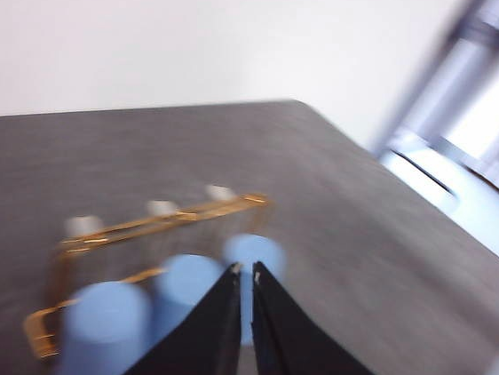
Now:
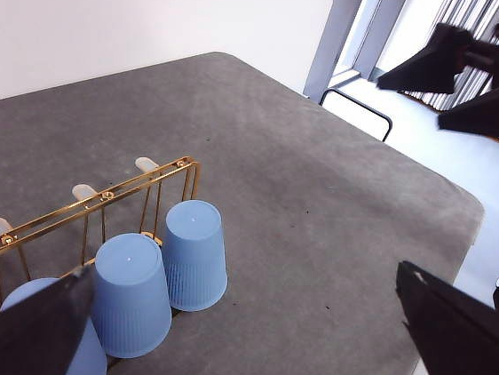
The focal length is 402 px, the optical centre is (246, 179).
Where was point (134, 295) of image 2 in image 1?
hidden
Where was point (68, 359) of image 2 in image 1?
on the gripper
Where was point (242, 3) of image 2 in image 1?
[326, 58]
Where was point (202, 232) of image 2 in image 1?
hidden
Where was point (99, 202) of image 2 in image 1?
[179, 221]
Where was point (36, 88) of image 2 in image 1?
[130, 107]
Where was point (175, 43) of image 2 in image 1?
[257, 86]
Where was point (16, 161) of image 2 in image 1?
[103, 169]
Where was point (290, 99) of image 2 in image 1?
[360, 157]
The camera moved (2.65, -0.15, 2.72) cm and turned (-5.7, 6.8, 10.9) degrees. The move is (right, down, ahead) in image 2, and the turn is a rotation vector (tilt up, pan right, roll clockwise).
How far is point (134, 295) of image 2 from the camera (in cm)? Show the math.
In image 1: hidden, so can't triangulate
Depth ≈ 35.0 cm
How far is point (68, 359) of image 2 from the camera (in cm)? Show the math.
In image 1: it moves with the camera, so can't triangulate
Depth ≈ 10.9 cm
